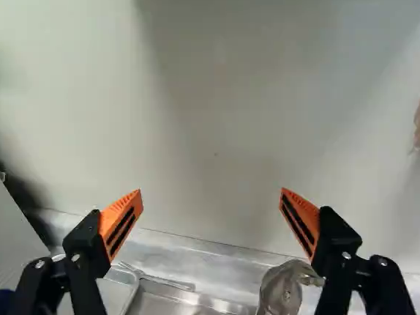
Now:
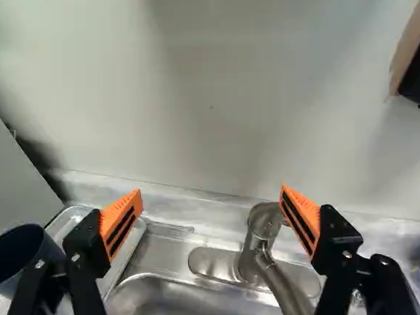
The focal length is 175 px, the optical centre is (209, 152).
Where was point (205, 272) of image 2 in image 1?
out of view
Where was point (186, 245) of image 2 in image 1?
[187, 308]
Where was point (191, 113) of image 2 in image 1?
[194, 159]
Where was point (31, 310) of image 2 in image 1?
on the gripper
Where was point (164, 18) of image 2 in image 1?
[169, 67]
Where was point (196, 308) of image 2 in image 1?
out of view
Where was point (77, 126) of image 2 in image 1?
[71, 167]
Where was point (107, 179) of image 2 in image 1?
hidden
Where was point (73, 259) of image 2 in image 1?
on the gripper
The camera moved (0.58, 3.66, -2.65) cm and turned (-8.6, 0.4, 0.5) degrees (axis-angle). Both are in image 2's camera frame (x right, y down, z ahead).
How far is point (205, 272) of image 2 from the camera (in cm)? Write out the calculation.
Same point in image 1: out of view, so can't triangulate
Depth ~ 35.5 cm
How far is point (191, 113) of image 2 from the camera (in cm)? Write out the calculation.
Same point in image 1: (194, 159)
Lens distortion: small
Without the rotation = (194, 159) rotated by (8.6, -0.4, -0.5) degrees = (193, 133)
Shift in y = 133 - 113 = 20 px
Pixels from centre = 133 - 152 = -19 px
Depth = (focal length * move down - pixels from centre * move ahead) / shift = (175 * 3.66 - (-19) * (-2.65)) / 20 = (640.5 - 50.35) / 20 = 590.15 / 20 = 29.5 cm
